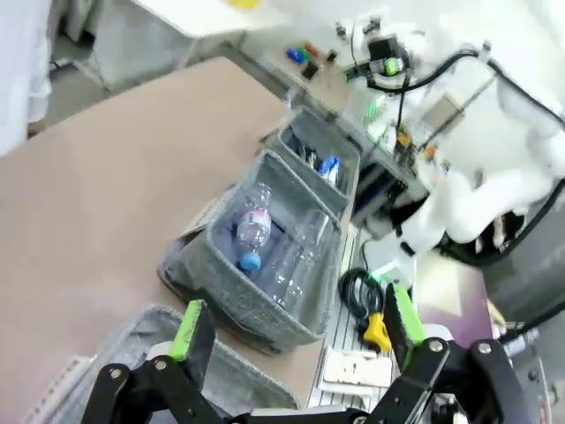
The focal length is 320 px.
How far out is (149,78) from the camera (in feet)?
5.863

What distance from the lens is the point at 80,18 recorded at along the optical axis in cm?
161.6

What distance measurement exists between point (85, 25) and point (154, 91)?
6.321ft

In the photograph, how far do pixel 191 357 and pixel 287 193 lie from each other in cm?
51.8

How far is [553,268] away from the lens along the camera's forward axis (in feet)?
6.666

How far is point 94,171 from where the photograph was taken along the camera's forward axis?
0.437 metres

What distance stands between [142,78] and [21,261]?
1830 mm

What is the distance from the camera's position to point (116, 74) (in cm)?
171.7

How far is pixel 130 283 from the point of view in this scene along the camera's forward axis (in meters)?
0.382

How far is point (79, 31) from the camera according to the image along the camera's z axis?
1.684 m

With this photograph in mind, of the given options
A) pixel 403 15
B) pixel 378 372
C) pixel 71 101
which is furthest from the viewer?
pixel 403 15

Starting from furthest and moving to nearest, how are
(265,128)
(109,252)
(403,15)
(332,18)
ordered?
1. (332,18)
2. (403,15)
3. (265,128)
4. (109,252)

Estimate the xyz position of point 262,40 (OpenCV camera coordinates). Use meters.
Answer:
(-0.203, -1.706, 2.770)

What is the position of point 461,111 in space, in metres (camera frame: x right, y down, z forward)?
(1.328, -0.786, 2.053)

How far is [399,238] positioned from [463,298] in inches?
16.68

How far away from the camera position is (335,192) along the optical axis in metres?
0.682

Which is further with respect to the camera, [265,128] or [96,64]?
[96,64]

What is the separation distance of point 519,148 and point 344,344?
11.323 ft

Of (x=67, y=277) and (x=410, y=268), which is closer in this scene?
(x=67, y=277)

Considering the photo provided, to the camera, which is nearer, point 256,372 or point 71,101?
point 256,372

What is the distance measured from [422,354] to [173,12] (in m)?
1.259

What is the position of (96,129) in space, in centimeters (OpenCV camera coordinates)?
(-32.8, -15.3, 48.1)

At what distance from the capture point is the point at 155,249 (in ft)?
1.433
